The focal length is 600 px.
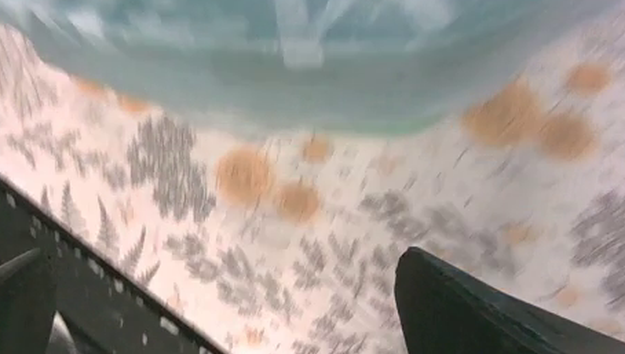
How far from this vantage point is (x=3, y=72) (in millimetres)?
449

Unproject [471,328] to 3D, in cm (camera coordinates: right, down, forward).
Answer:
(2.7, 2.6, 10.7)

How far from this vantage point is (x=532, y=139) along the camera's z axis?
39.8 cm

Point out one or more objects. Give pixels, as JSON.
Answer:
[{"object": "bag", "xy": [285, 13]}]

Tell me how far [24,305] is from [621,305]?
36.5 cm

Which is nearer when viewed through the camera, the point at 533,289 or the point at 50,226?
the point at 533,289

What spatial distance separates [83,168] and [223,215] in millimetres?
117

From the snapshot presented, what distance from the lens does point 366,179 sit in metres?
0.409

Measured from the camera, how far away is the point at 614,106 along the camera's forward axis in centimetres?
39.3

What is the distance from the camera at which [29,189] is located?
440 mm

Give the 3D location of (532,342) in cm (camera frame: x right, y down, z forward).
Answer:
(3.1, 2.4, 9.0)

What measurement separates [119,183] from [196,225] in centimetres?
6.8

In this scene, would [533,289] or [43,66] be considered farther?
[43,66]

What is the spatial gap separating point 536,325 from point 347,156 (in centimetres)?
31.6

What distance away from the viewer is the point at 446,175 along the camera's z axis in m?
0.402

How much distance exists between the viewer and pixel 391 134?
408 millimetres

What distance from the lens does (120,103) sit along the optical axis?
43.5cm
